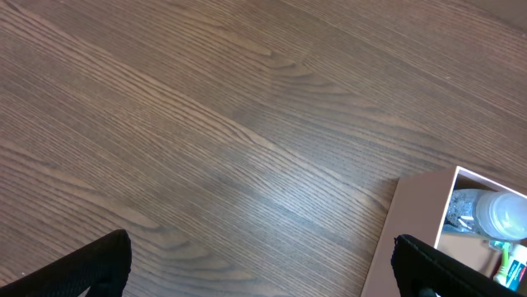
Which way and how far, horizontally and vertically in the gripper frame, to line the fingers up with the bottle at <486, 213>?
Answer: 8.0 inches right, 3.4 inches down
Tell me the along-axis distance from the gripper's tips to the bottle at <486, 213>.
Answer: 4.8 inches
